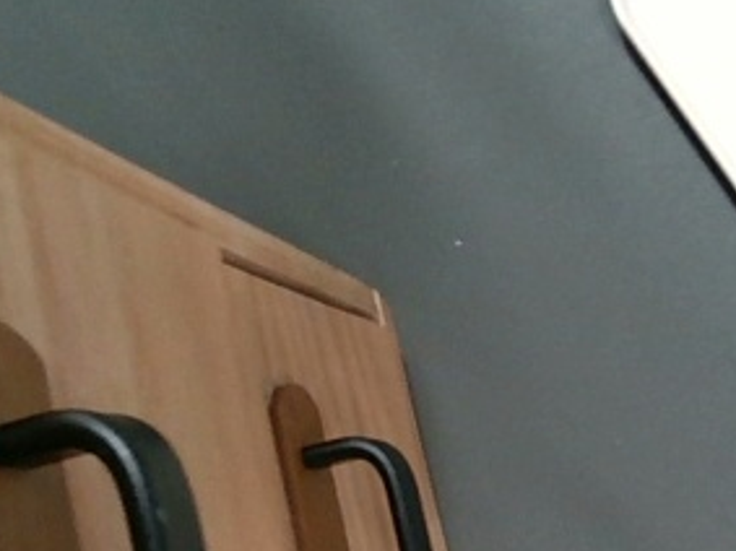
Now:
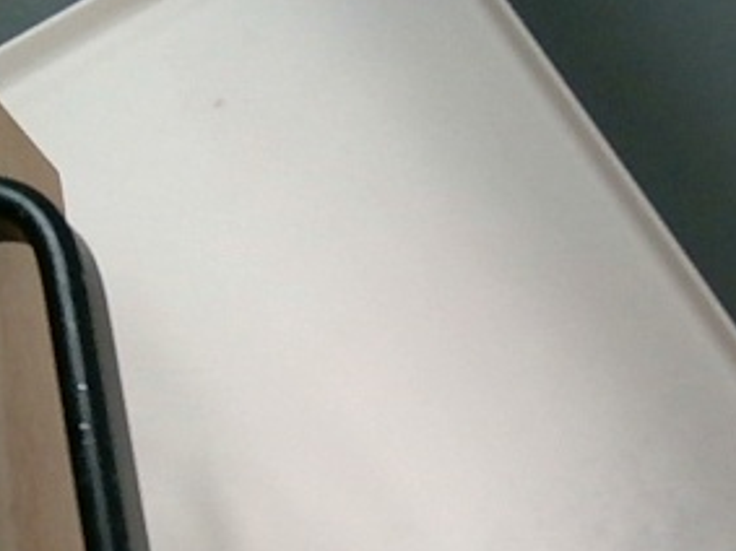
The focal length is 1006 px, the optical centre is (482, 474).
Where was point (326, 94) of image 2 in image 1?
out of view
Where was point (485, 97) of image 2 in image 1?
out of view
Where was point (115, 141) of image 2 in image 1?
out of view
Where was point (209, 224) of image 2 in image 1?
out of view
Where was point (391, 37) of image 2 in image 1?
out of view
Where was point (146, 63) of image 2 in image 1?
out of view
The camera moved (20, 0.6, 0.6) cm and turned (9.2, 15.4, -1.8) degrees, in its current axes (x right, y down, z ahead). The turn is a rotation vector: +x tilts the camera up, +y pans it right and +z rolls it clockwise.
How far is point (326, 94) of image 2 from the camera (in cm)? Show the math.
Match in image 1: out of view, so can't triangulate
Depth by eye: about 43.8 cm
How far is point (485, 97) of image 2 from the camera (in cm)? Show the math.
Match in image 1: out of view, so can't triangulate
Depth by eye: about 43.8 cm
